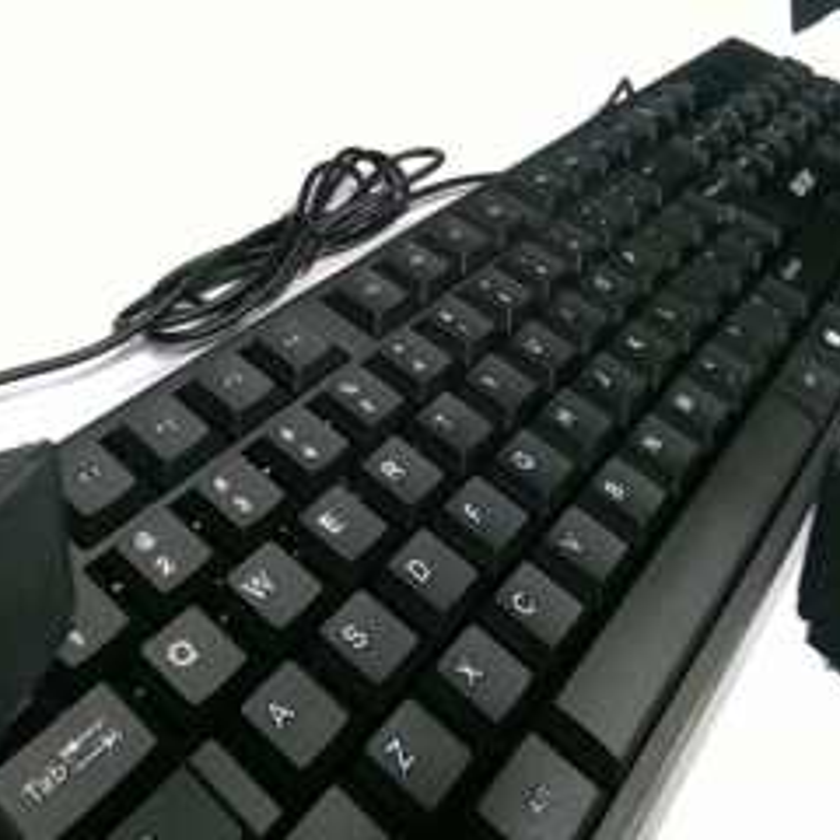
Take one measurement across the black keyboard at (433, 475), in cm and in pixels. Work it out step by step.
Physical size: about 13.0 cm
Edges: (204, 354), (736, 636)
Size in pixels = sqrt((736 - 204)^2 + (636 - 354)^2) = 602 px
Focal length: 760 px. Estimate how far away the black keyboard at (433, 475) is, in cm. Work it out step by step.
Distance = focal length * physical size / size in pixels = 760 * 13.0 / 602 = 16.4 cm
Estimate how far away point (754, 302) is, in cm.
22.4
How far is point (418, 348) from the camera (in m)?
0.186
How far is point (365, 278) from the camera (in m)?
0.199
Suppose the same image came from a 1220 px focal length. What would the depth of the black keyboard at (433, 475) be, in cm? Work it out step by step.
Distance = focal length * physical size / size in pixels = 1220 * 13.0 / 602 = 26.3 cm
